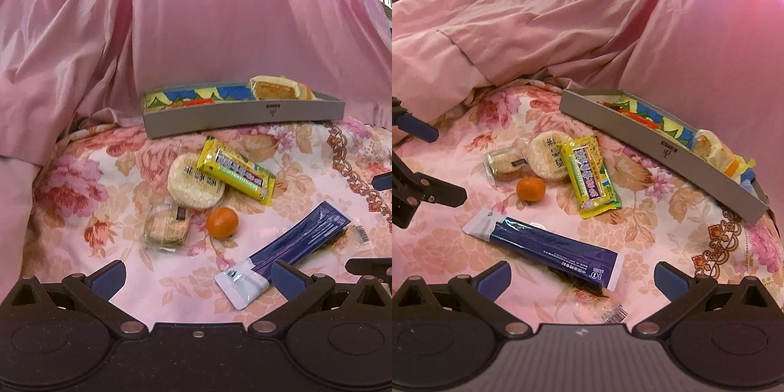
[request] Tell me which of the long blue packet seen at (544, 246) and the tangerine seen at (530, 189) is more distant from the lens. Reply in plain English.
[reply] The tangerine is deeper.
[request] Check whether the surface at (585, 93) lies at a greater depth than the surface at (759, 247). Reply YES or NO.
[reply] YES
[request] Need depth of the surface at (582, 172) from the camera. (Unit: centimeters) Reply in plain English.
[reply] 28.0 centimeters, roughly.
